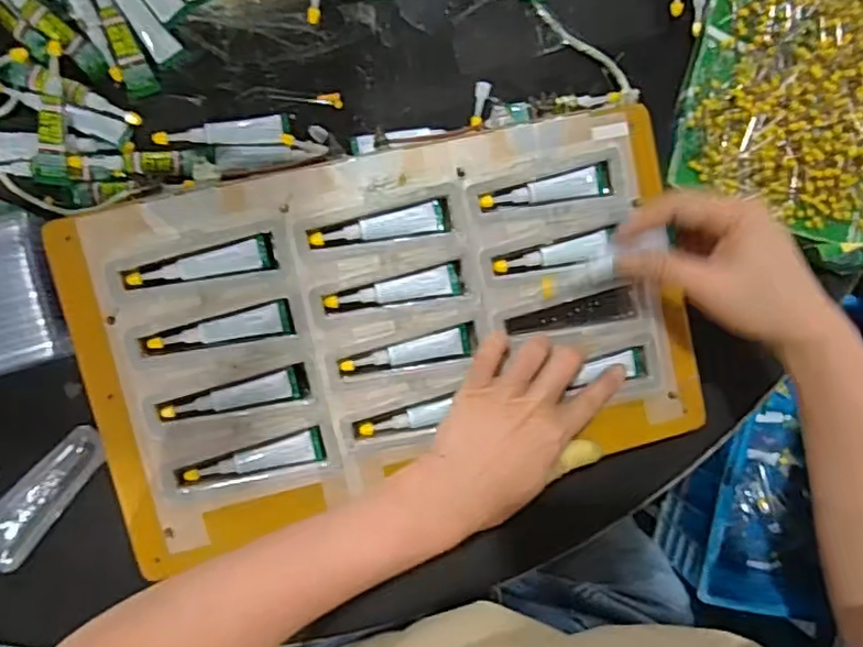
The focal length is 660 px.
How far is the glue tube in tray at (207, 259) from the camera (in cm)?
40.3
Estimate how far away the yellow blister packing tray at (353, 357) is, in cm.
41.8
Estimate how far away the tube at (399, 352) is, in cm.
42.5
